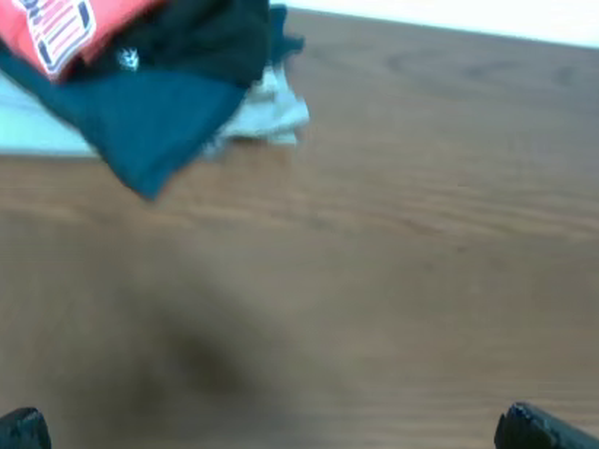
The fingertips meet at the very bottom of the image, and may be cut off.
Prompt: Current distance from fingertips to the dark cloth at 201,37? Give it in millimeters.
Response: 324 millimetres

